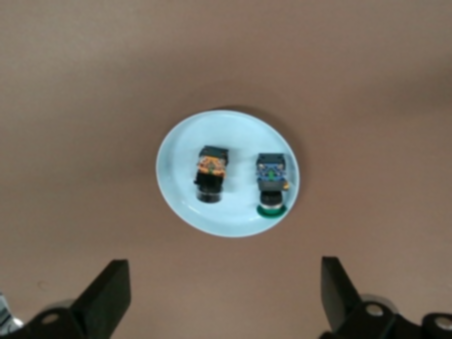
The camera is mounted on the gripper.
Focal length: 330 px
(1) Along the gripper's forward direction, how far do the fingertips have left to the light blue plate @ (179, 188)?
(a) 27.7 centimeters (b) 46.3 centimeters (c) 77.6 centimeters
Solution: a
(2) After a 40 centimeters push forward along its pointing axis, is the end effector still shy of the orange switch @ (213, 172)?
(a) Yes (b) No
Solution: b
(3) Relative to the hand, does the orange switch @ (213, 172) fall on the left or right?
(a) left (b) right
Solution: a
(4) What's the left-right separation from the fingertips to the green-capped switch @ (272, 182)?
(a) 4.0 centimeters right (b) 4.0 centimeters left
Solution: a
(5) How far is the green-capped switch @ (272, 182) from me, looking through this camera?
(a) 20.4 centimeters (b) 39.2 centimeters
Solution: b
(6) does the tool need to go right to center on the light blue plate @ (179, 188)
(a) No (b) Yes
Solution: a
